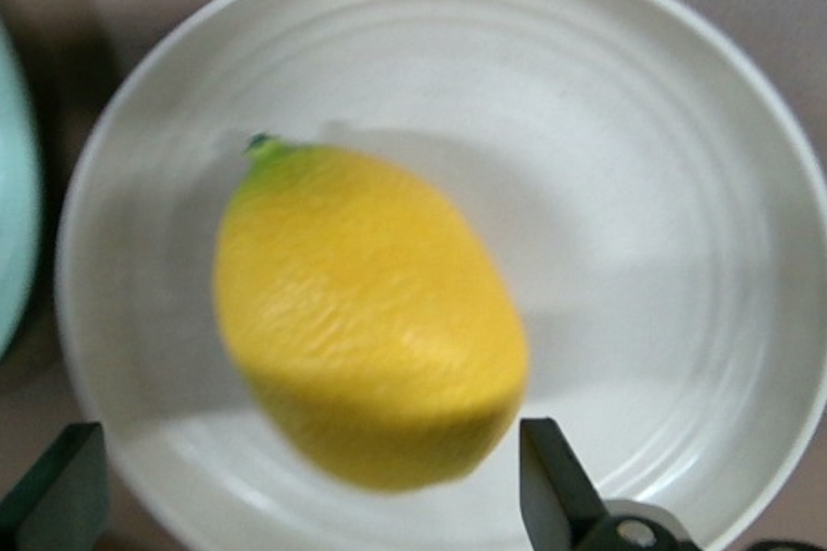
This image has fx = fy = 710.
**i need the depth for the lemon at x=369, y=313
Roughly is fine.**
15 cm

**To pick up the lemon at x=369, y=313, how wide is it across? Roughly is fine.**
6 cm

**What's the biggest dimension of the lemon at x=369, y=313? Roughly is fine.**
10 cm

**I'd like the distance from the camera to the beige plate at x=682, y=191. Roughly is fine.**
18 cm

